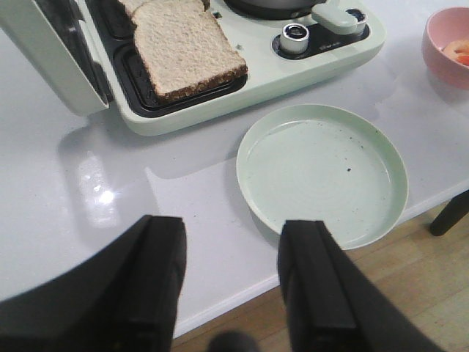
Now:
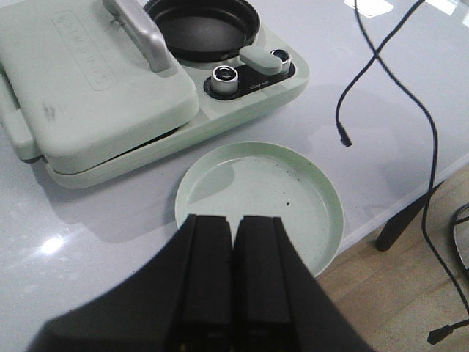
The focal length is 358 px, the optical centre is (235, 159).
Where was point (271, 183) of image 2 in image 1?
[333, 148]
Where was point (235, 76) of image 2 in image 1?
[306, 35]
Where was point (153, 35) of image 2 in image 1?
out of view
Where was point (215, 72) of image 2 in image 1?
[285, 29]
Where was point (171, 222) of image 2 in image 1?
[231, 176]
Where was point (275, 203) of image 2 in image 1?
[335, 168]
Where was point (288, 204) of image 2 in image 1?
[349, 170]
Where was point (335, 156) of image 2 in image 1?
[404, 126]
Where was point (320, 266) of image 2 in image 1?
[377, 234]
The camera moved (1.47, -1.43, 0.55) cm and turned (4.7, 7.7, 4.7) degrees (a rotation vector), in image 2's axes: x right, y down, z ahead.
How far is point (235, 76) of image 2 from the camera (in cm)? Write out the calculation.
In image 1: (306, 35)
Lens distortion: small
With the camera's turn undone = (306, 35) rotated by (-4.7, -7.7, -4.7) degrees = (247, 65)
Parallax in x = 247 − 235 = 12 px
Pixels from centre = 247 − 235 = 12 px
Depth = (focal length × move right − pixels from centre × move ahead) / parallax = (358 × 1.47 − 12 × 0.55) / 12 = (526.26 − 6.6) / 12 = 519.66 / 12 = 43.3 cm
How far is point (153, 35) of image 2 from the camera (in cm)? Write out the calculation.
In image 1: out of view, so can't triangulate
Estimated depth ≈ 36.4 cm
